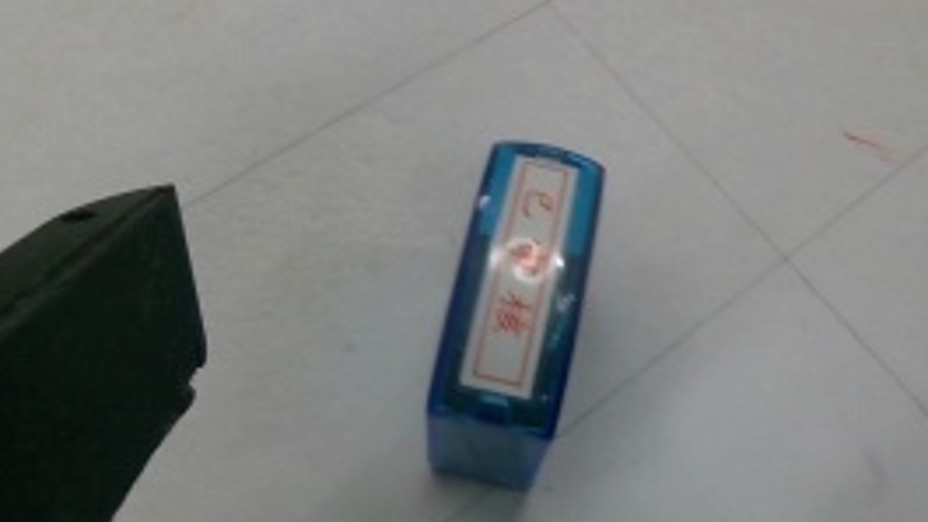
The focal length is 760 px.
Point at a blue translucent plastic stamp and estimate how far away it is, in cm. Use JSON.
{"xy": [513, 313], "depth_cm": 10.8}
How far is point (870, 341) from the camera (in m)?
0.172
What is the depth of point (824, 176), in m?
0.187
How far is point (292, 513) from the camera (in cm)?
14.9
